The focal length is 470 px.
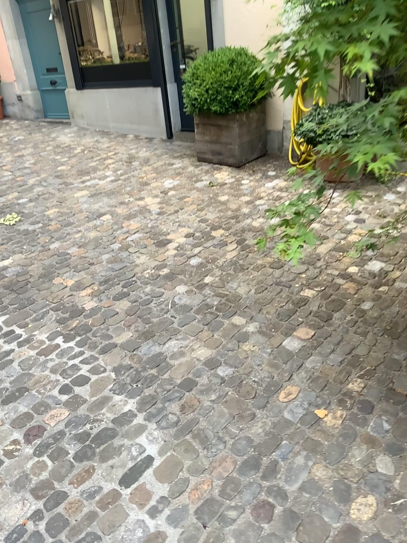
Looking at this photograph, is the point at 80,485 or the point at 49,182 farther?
the point at 49,182

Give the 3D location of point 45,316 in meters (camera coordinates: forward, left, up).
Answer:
(2.72, 0.92, -0.26)

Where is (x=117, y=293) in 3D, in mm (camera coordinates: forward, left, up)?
(2888, 530, -139)

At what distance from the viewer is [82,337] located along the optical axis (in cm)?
251

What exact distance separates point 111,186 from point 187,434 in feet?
10.9

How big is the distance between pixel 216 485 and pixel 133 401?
0.56m

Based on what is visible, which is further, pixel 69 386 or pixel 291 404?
pixel 69 386

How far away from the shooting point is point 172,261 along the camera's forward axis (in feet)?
10.6

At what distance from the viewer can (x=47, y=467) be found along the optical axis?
1.79 metres

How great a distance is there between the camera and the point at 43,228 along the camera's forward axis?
3872mm

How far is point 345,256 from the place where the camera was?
3.11 meters

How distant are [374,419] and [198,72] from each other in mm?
3895

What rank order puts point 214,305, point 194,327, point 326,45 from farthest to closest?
point 214,305
point 194,327
point 326,45

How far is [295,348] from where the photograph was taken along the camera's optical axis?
231 centimetres

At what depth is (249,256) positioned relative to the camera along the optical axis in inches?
126

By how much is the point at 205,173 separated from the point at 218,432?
11.3 feet

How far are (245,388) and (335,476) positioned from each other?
0.55 metres

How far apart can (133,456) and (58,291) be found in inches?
56.6

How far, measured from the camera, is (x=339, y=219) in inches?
144

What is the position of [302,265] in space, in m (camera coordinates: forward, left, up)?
(3.02, -0.64, 0.04)

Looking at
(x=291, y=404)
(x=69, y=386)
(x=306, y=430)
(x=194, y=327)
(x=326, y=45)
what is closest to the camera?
(x=326, y=45)

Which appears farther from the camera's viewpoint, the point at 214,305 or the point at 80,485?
the point at 214,305

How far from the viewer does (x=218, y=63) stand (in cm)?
467
